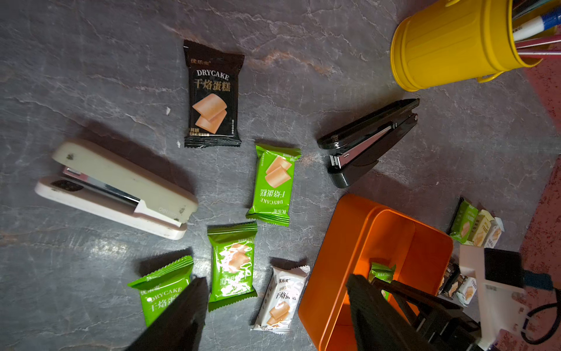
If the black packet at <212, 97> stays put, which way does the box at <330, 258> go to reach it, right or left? Left.
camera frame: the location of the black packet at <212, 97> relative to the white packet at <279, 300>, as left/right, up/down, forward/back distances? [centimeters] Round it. 6 cm left / 21 cm up / 6 cm back.
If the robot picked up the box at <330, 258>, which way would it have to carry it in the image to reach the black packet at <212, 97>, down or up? Up.
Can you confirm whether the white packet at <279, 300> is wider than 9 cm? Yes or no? No.
